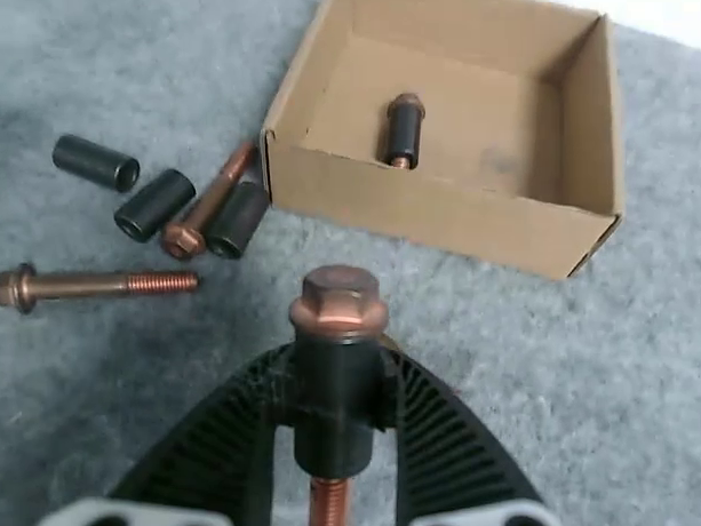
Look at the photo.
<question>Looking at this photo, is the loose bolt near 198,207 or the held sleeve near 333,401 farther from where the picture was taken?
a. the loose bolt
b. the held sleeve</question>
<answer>a</answer>
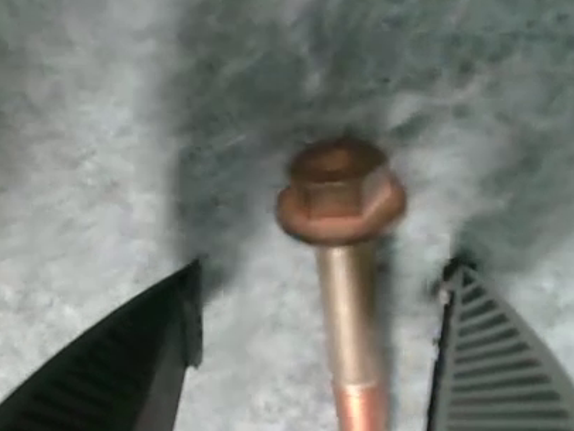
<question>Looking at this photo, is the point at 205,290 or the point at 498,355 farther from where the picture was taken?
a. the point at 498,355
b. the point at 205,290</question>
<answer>b</answer>
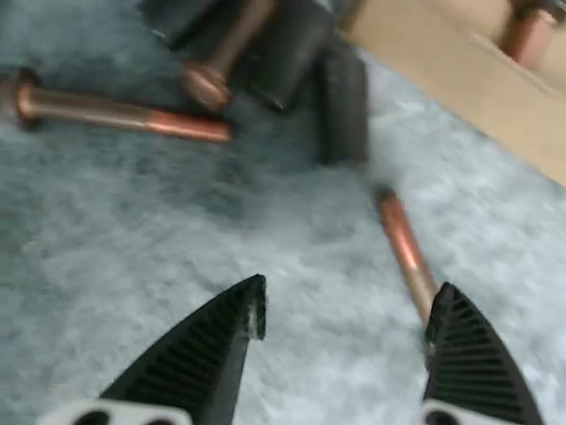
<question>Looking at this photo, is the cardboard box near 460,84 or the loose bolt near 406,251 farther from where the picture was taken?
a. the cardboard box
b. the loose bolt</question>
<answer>b</answer>
